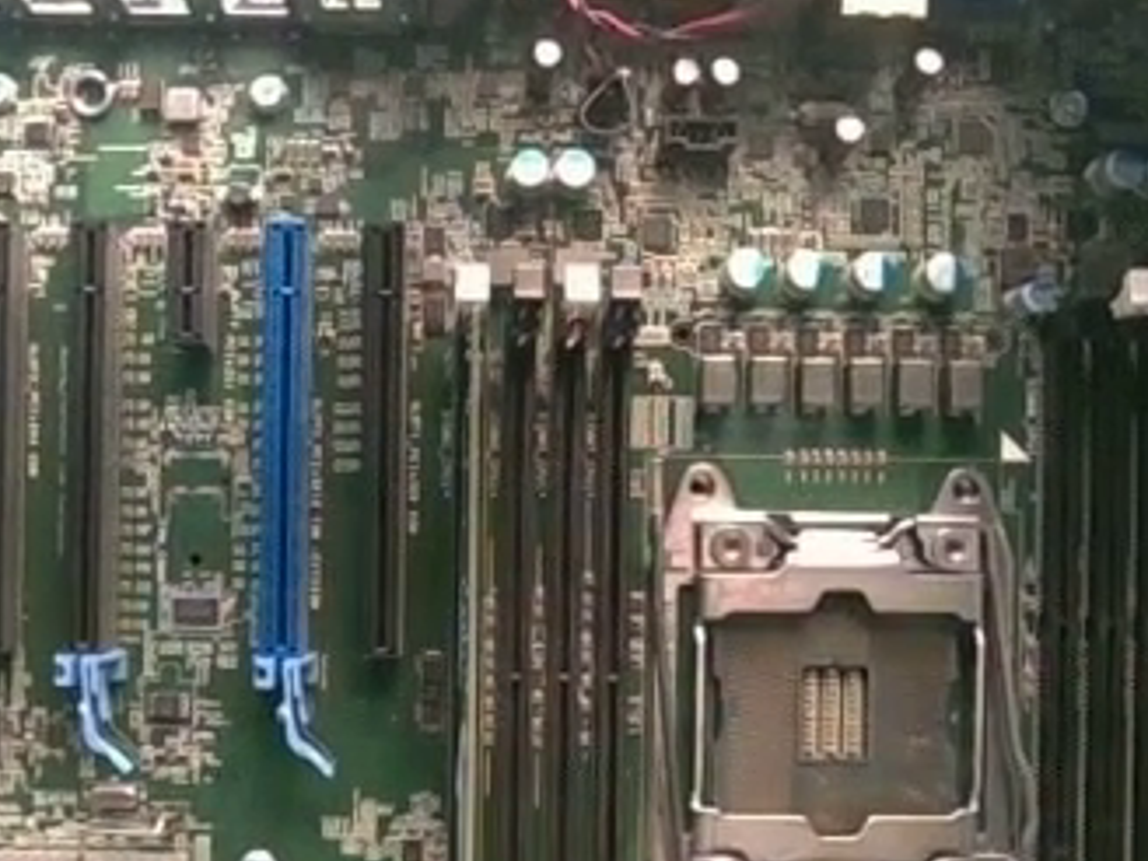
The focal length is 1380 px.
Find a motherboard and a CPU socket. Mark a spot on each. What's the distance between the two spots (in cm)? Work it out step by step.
Motherboard: at (442, 544), depth ≈ 29.5 cm
CPU socket: at (824, 670), depth ≈ 29.2 cm
Offset across the image ≈ 8.5 cm
Depth offset = 29.5 − 29.2 = 0.3 cm
Distance = √(offset across the image² + depth offset²) = √(8.5² + 0.3²) = 8.5 cm
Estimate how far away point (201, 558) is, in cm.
29.4
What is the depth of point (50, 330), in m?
0.29
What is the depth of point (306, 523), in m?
0.29
